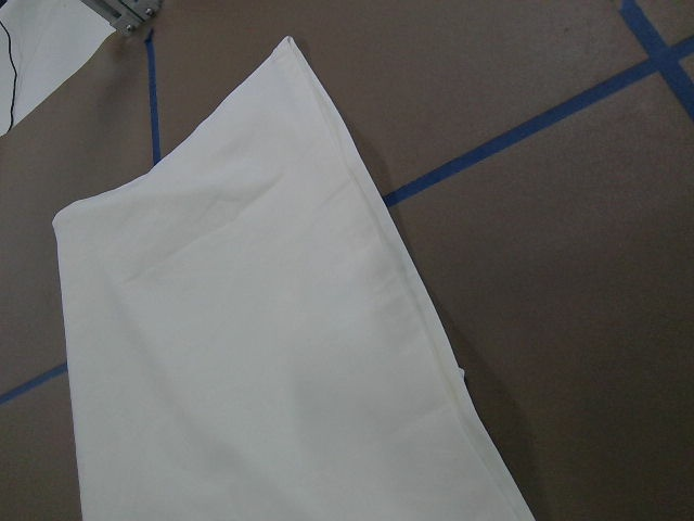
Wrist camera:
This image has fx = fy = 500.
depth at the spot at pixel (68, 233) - 0.53 m
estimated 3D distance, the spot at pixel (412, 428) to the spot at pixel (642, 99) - 0.22 m
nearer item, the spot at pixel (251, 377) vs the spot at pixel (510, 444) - the spot at pixel (510, 444)
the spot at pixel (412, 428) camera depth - 0.28 m
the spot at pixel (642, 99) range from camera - 0.28 m
